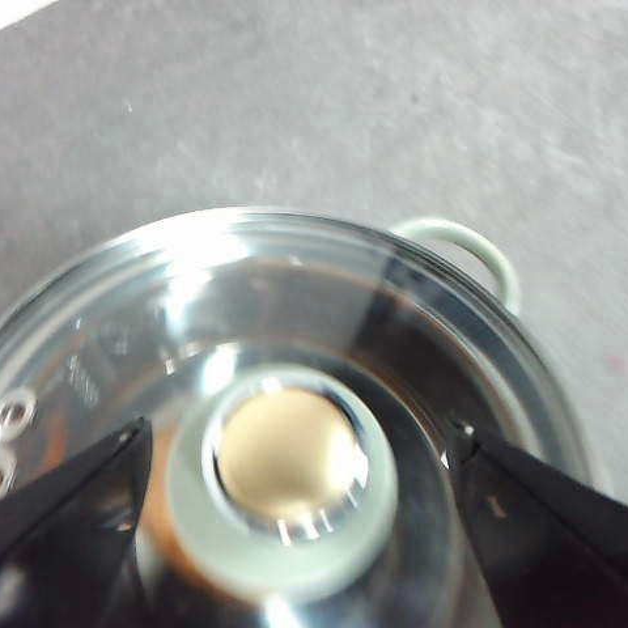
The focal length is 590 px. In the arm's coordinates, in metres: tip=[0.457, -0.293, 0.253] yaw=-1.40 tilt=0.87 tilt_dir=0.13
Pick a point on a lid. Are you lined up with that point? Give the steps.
Lid: at (296, 465)
Spot straight below the gripper: (293, 472)
Error right in the image: about 0.001 m
Error up in the image: about 0.002 m
Image right, in the arm's axes = (cos(yaw), sin(yaw)) = (cos(-1.40), sin(-1.40)) = (0.170, -0.985)
Image up, in the arm's axes = (-sin(yaw), cos(yaw)) = (0.985, 0.170)
Move = error right * image right + error up * image up = 0.001 * (0.170, -0.985) + 0.002 * (0.985, 0.170) = (0.002, -0.001) m
New position = tip + move = (0.457, -0.293) + (0.002, -0.001) = (0.459, -0.294) m
Length of the move = sqrt(0.002^2 + (-0.001)^2) = 0.002 m
Lined up (within 0.02 m)? 0.002 < 0.02, so yes
